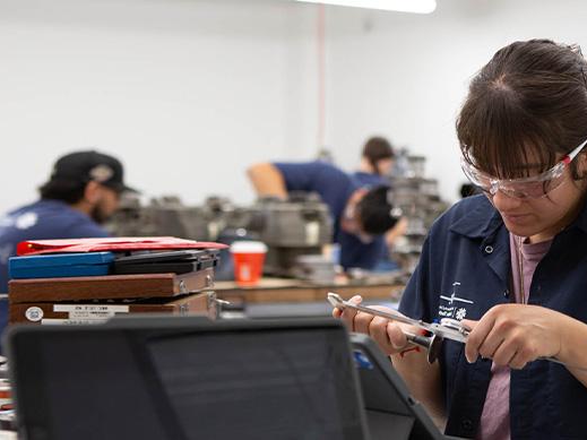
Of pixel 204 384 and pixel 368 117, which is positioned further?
pixel 368 117

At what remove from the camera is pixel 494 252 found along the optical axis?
70.4 inches

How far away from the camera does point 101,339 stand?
3.62 feet

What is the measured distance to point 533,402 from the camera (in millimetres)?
1643

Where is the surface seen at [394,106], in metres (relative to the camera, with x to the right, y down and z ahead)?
(0.79, -0.89, 9.73)

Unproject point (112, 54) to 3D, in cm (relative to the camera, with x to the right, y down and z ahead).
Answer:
(-140, -129, 994)

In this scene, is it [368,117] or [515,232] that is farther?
[368,117]

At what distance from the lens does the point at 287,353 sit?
1179 mm

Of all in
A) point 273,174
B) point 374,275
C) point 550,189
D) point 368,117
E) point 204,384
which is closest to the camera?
point 204,384

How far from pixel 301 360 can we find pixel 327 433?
0.27ft

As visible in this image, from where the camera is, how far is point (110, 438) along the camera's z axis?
114cm

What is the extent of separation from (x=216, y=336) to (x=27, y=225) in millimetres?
2694

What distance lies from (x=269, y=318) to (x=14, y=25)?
345 inches

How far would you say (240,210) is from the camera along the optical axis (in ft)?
16.9

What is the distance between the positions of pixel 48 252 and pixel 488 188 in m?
0.69

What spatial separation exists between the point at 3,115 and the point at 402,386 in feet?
28.1

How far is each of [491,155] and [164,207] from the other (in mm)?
3549

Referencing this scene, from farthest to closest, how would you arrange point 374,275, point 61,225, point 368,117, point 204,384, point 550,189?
1. point 368,117
2. point 374,275
3. point 61,225
4. point 550,189
5. point 204,384

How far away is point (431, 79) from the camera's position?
30.7ft

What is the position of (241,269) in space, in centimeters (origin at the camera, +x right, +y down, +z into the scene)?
(-19, 19, 467)

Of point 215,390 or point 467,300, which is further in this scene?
point 467,300

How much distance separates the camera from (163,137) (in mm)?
10133

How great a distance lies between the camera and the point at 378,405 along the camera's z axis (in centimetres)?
134
